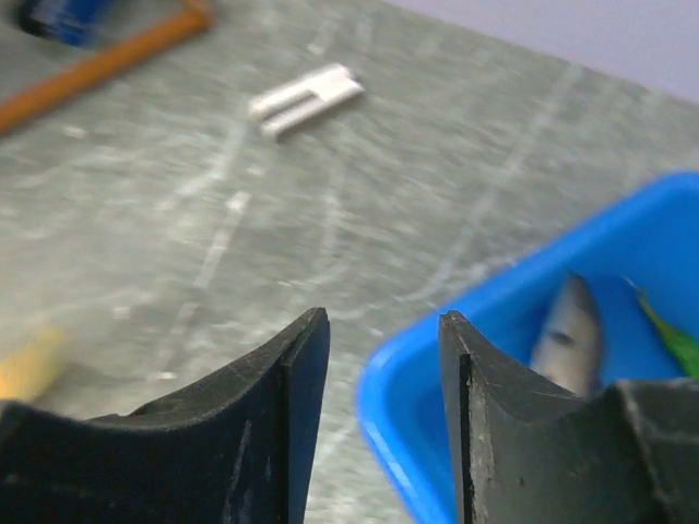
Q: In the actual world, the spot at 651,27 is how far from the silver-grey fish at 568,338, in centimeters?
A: Roughly 32.3 cm.
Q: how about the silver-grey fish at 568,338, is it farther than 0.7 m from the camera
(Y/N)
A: N.
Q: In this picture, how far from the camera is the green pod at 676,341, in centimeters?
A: Roughly 38.3 cm.
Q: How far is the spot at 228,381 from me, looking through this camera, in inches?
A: Roughly 3.7 in.
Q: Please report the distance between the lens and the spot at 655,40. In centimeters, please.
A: Roughly 43.9 cm.
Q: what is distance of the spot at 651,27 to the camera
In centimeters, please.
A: Roughly 43.0 cm.
